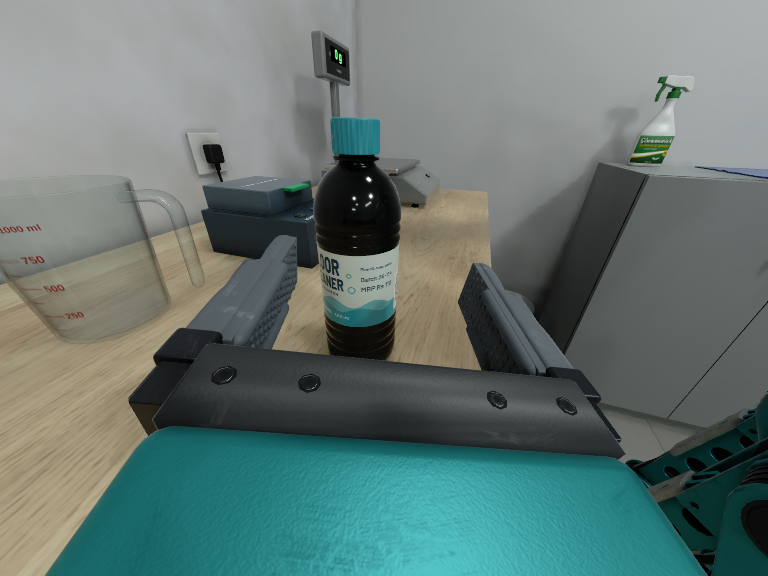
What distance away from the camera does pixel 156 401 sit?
61mm

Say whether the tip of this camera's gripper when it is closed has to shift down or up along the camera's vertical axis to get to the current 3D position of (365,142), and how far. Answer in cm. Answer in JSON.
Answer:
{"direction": "up", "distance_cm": 8.4}

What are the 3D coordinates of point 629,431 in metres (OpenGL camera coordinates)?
(1.053, -0.616, -1.166)

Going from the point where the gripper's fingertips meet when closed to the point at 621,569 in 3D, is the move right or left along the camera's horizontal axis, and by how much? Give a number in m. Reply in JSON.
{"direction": "right", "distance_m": 0.036}

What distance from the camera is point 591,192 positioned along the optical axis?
3.781 feet

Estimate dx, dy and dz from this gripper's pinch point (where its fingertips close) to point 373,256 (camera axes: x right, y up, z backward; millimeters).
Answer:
(-7, 14, -42)

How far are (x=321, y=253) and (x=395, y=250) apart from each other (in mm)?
56

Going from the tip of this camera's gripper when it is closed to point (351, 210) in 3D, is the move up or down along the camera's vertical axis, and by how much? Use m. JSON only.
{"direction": "up", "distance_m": 0.041}

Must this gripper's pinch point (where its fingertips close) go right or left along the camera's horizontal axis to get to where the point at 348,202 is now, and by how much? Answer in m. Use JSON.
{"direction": "left", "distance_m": 0.023}

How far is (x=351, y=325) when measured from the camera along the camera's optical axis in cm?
22.3

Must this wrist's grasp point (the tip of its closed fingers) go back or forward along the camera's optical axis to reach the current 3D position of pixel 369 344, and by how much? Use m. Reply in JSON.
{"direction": "forward", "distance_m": 0.082}

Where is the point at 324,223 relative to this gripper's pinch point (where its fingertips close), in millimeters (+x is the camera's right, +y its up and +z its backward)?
(-41, 35, -34)

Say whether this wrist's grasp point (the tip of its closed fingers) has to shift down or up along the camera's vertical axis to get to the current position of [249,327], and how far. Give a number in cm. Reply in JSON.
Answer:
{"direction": "down", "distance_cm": 2.1}

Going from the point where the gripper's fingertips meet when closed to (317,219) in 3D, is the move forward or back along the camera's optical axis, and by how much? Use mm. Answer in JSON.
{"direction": "forward", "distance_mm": 39}

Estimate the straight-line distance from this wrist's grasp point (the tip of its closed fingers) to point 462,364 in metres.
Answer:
0.16

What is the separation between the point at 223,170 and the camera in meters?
0.67

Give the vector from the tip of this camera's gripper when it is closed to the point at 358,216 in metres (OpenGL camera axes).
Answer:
(-0.017, 0.038, -0.025)

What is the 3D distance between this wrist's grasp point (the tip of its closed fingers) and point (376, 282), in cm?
5.4

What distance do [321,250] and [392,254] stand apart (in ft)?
0.17

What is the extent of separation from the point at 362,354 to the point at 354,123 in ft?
0.57
